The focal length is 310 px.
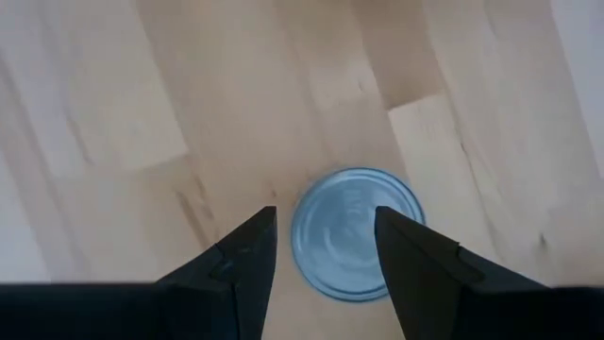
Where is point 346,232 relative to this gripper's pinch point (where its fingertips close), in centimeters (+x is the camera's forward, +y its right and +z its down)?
(9.7, 2.1, 2.3)

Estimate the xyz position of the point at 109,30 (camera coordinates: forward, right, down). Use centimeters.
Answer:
(20.5, -12.9, -9.4)

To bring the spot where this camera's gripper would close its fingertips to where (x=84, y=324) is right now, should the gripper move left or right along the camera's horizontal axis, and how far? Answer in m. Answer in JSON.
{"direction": "left", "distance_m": 0.037}

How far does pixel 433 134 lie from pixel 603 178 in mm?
134

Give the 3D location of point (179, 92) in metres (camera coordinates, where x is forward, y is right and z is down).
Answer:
(0.210, -0.083, -0.054)

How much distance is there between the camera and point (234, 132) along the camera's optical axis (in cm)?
21.3

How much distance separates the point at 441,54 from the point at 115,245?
0.869 feet

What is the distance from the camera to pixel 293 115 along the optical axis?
0.214m

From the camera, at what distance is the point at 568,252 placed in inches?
8.95

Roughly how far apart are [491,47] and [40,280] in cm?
35.7

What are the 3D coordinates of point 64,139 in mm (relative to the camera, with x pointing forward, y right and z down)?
(208, -161, -21)

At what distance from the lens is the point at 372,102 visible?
21.6 centimetres

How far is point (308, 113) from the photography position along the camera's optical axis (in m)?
0.214

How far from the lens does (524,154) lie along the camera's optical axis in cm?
22.3

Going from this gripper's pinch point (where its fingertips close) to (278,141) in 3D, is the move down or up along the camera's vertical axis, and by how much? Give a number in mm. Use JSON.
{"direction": "up", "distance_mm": 39}

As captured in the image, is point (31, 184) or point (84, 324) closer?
point (84, 324)

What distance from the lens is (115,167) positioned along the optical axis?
210 mm

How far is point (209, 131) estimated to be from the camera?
212mm

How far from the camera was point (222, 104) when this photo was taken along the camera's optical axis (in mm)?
211

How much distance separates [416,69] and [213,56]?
142mm

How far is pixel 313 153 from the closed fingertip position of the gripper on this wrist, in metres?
0.111

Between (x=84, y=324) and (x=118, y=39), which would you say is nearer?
(x=84, y=324)

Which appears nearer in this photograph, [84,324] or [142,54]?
[84,324]

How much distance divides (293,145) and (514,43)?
17.5 cm

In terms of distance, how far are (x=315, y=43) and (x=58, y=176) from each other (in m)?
0.198
